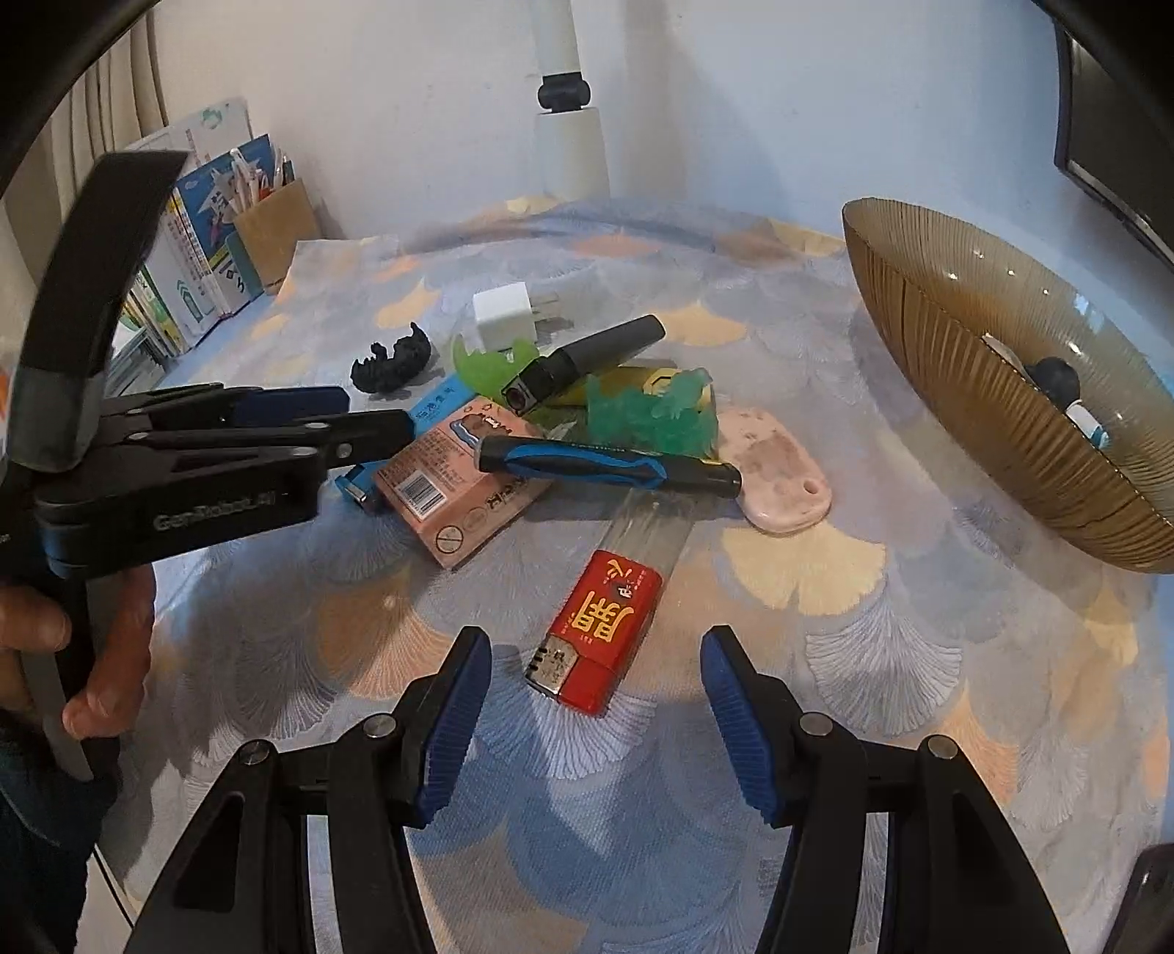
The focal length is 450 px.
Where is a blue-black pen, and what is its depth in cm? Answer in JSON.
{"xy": [515, 455], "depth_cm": 13.7}
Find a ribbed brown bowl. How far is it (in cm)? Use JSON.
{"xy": [939, 282], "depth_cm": 20.0}
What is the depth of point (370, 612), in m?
0.14
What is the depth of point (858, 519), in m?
0.14
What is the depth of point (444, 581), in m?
0.15
